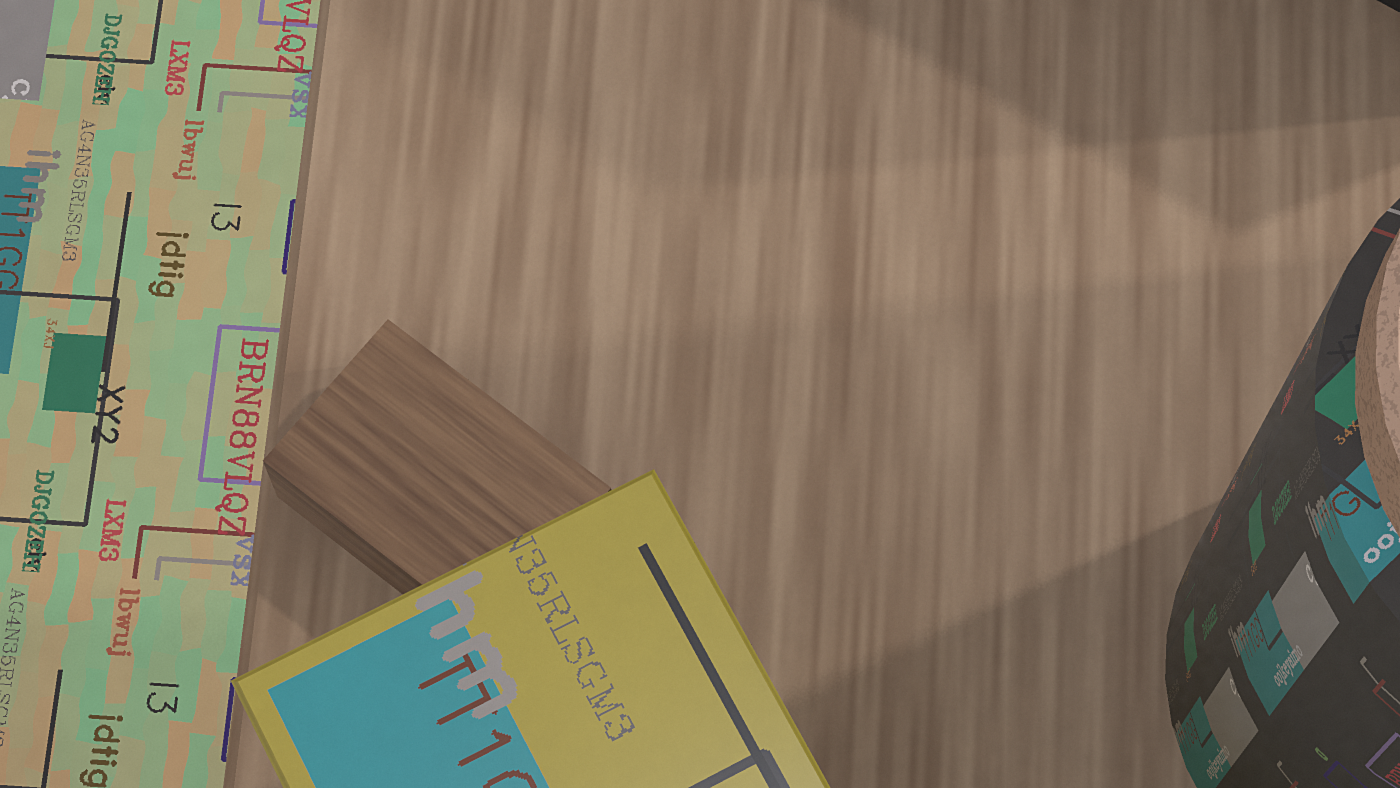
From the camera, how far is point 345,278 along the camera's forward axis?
0.484m

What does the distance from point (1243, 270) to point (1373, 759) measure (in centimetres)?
12.7

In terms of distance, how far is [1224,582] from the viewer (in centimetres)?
40.6

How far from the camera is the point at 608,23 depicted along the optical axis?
50.0 cm

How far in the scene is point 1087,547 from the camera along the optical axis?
1.538 feet

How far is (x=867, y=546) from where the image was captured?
46.9cm

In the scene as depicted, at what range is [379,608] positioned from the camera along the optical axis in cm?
39.1

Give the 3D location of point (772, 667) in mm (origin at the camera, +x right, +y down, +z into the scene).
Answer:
(11, 42, 462)

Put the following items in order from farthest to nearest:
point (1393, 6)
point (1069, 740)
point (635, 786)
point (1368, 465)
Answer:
point (1393, 6), point (1069, 740), point (635, 786), point (1368, 465)

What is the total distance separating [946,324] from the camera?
482 millimetres

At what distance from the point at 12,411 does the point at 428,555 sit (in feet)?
2.859

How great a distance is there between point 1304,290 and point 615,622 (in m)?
0.150

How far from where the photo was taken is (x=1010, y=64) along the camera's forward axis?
497 mm

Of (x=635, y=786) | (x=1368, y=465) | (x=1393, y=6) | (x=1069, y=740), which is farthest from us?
(x=1393, y=6)

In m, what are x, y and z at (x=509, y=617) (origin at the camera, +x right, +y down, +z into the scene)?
(-0.025, 0.029, 0.390)

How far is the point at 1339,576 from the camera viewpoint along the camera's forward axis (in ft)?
1.148

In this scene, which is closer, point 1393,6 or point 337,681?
point 337,681

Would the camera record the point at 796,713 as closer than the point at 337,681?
No

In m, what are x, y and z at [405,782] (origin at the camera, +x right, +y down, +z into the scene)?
(-0.037, 0.049, 0.383)

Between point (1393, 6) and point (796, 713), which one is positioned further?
point (1393, 6)

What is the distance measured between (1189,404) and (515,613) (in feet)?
0.446

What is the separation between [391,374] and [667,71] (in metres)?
0.075

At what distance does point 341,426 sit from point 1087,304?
4.75 inches
